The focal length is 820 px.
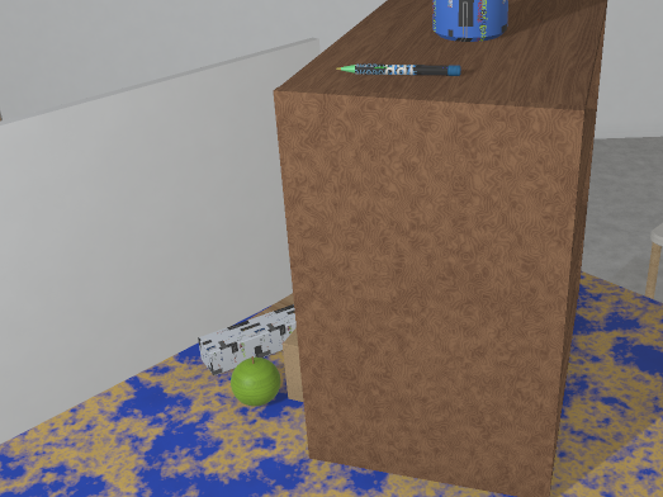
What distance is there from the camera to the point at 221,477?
3.212ft

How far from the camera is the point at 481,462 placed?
2.970ft

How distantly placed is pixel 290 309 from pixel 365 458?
0.310 metres

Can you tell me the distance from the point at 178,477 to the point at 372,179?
0.451m

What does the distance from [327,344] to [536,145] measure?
0.328 m

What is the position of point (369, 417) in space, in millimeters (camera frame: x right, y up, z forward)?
(44, -192, 928)

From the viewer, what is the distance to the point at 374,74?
2.619 feet

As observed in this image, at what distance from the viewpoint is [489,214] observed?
75.6 centimetres

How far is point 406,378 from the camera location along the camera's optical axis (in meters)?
0.883

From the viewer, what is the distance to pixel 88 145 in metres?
1.383

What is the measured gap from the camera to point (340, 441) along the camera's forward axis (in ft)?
3.153

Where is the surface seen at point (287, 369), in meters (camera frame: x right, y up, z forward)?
(-0.057, -0.157, 1.067)

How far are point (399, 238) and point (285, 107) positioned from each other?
168 millimetres

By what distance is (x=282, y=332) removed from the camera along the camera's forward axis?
1.175 m

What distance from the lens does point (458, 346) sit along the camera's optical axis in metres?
0.840

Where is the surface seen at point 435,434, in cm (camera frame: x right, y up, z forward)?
(11.6, -20.7, 90.8)

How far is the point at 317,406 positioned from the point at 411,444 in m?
0.116
